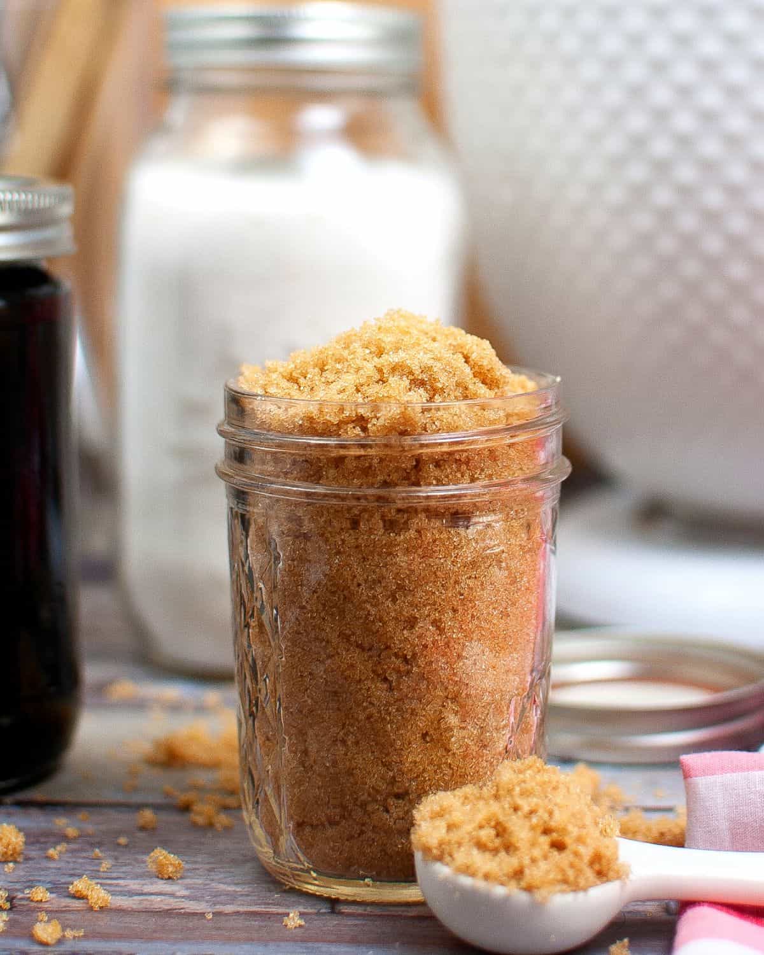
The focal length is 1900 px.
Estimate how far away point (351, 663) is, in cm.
36.3
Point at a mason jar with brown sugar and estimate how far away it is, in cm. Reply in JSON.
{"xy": [386, 615], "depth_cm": 36.0}
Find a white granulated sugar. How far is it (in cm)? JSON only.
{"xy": [248, 311], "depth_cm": 50.2}
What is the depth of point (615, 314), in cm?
51.7
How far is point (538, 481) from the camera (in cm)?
37.6
